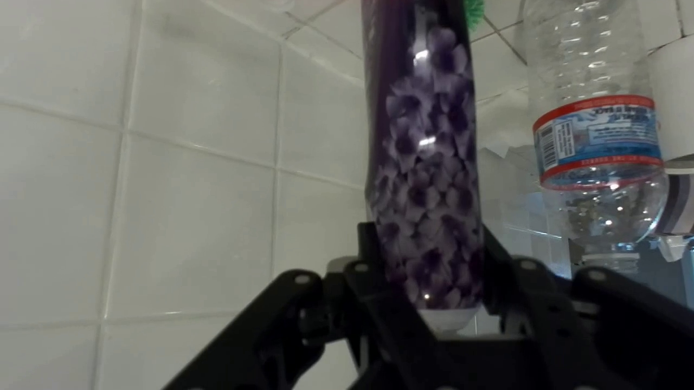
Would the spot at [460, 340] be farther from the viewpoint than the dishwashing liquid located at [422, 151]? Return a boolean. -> false
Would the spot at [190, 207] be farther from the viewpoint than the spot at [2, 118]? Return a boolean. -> true
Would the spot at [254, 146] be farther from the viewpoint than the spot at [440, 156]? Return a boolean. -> true
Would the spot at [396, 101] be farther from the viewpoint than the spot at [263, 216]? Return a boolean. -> false
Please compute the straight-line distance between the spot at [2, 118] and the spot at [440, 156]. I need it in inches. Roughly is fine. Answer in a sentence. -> The straight-line distance between the spot at [2, 118] and the spot at [440, 156] is 8 in.
